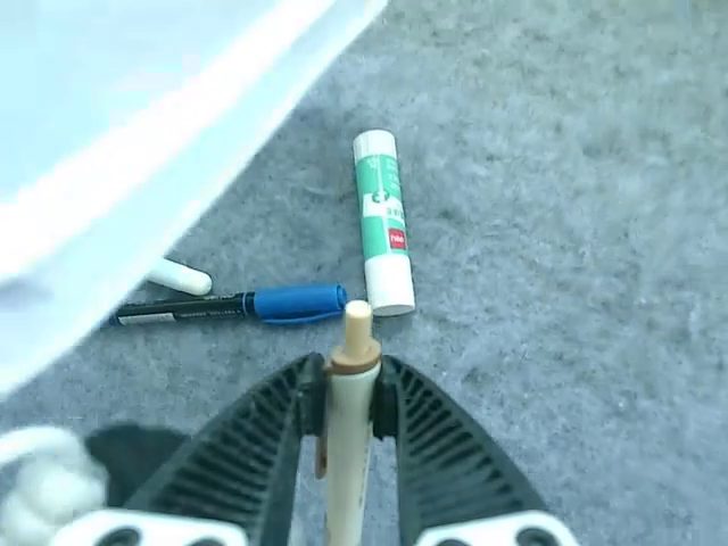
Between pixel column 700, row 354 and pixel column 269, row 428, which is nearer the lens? I'd say pixel column 269, row 428.
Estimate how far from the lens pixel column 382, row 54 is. 10.8 inches or so.
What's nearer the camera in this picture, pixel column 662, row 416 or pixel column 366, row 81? Pixel column 662, row 416, by the look of it.
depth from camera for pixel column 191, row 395 Approximately 9.4 inches.
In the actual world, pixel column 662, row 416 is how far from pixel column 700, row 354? They're about 1.1 inches apart.
